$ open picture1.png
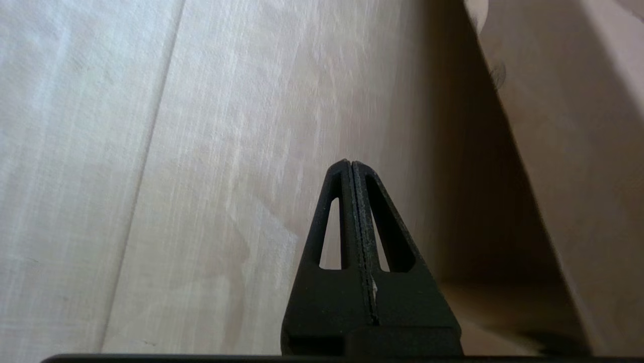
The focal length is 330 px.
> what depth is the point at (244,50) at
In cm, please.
20.8 cm.
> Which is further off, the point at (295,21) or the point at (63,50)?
The point at (295,21).
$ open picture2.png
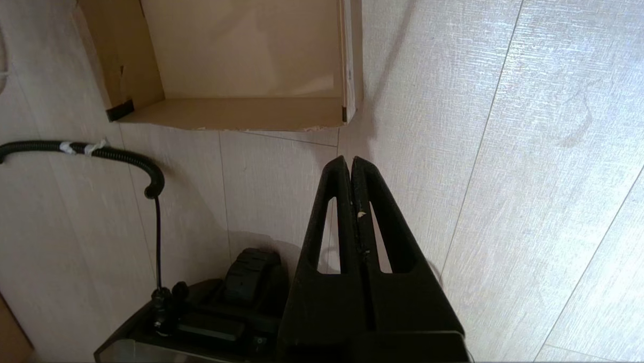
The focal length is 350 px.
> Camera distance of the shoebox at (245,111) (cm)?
47.0 cm.
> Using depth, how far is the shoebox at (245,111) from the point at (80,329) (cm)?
94.5 cm.
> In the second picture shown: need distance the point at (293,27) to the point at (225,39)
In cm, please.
10.4 cm.
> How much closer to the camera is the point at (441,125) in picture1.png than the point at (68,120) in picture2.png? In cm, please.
35.2 cm.
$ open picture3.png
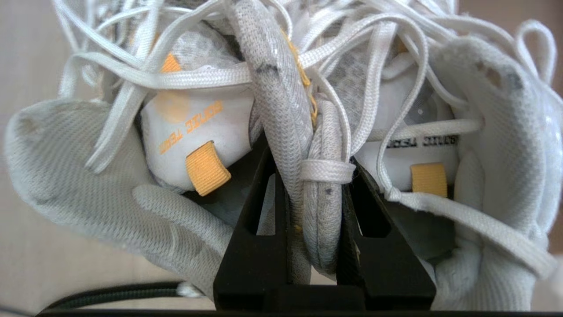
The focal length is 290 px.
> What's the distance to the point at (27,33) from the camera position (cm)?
36.4 cm.
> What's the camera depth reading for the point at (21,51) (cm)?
36.6 cm.
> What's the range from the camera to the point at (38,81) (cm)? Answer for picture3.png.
37.4 cm.
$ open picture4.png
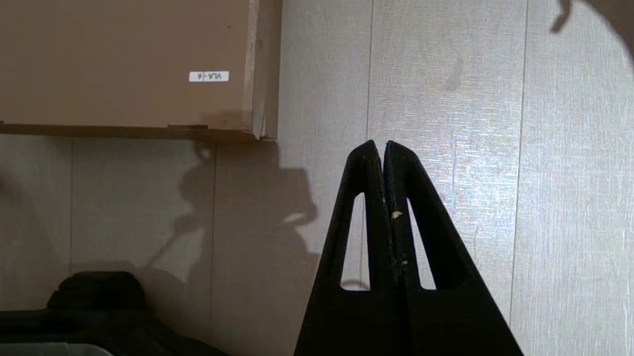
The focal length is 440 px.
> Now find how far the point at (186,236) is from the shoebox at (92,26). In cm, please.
28.8 cm.
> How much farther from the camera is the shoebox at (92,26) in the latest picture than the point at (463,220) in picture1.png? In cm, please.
18.0 cm.
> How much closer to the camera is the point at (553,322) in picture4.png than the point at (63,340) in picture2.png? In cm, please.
48.8 cm.
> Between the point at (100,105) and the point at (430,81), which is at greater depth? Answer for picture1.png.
The point at (430,81).
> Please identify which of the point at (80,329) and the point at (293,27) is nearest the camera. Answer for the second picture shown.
The point at (293,27).
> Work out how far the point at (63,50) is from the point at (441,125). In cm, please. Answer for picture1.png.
26.5 cm.
